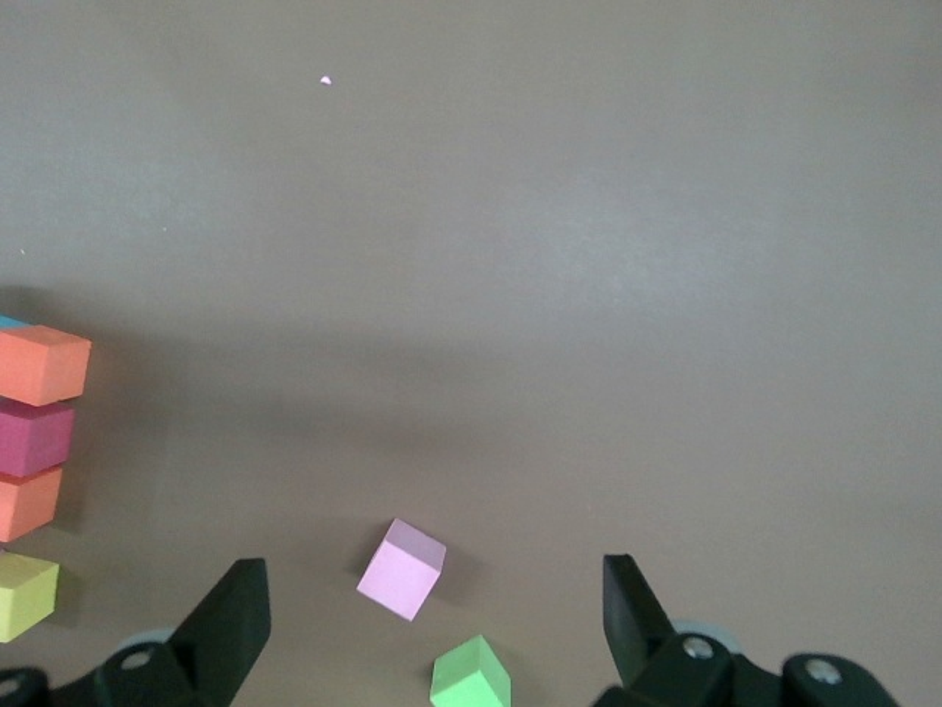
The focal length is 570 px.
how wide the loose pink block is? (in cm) Approximately 6.5 centimetres.
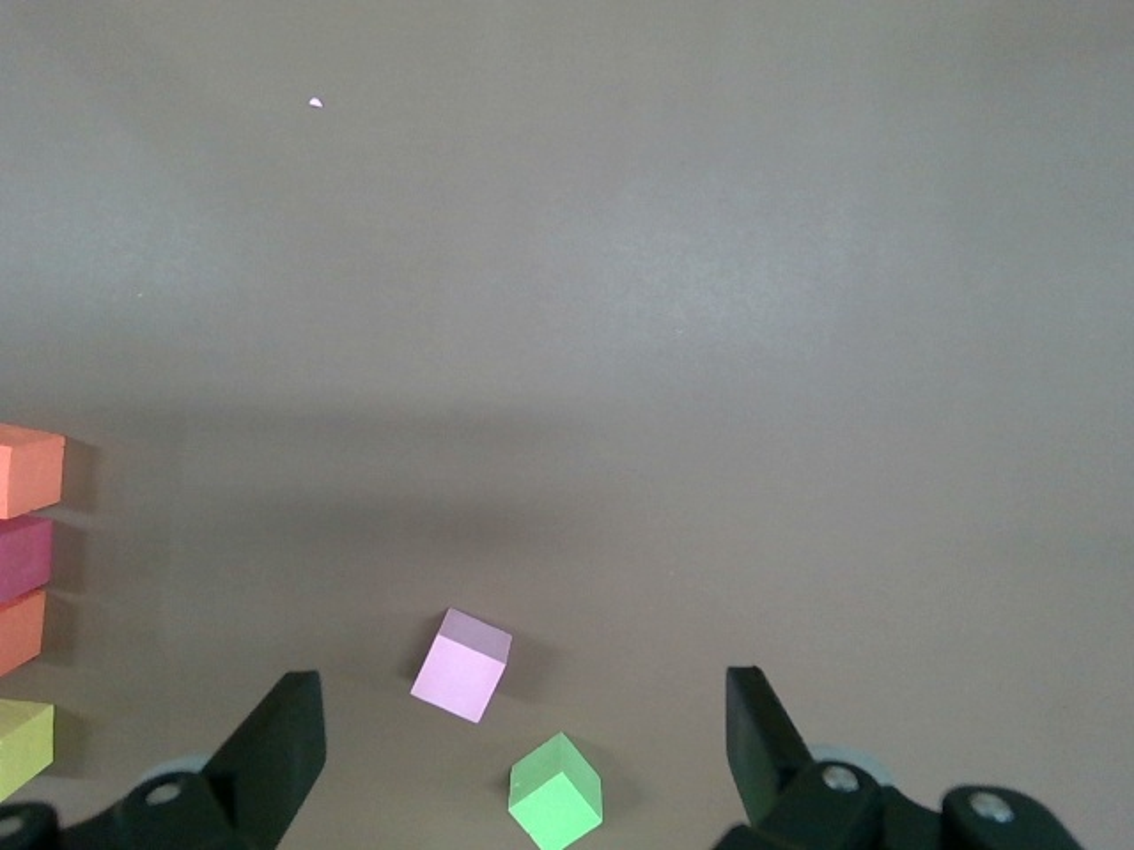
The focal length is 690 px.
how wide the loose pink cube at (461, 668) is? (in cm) Approximately 6.4 centimetres.
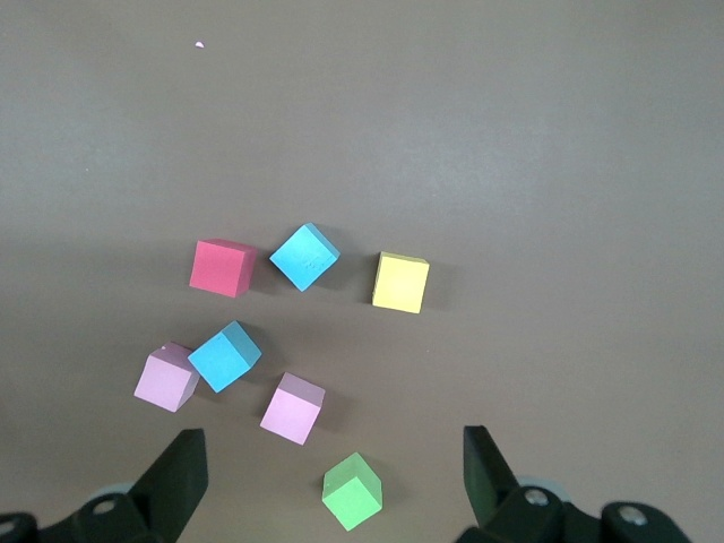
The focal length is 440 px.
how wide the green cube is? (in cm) Approximately 8.3 centimetres.
